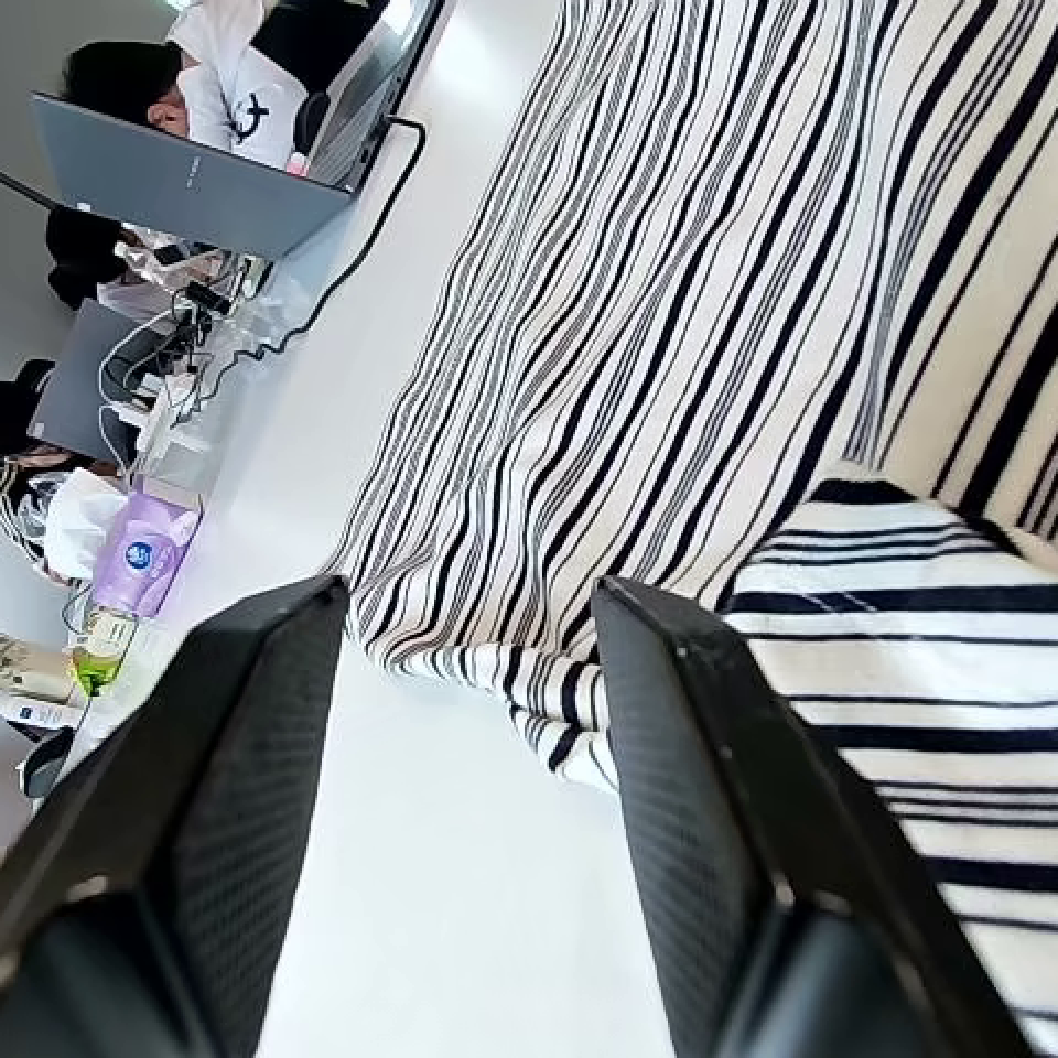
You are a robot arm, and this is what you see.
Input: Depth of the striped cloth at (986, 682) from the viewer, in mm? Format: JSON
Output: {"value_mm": 96}
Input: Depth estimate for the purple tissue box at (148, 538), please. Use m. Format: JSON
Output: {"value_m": 0.671}
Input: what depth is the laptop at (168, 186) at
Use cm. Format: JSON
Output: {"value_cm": 63.7}
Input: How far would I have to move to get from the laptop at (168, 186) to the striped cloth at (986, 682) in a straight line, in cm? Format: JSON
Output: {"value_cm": 75.9}
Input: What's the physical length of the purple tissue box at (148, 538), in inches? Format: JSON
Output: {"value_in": 5.4}
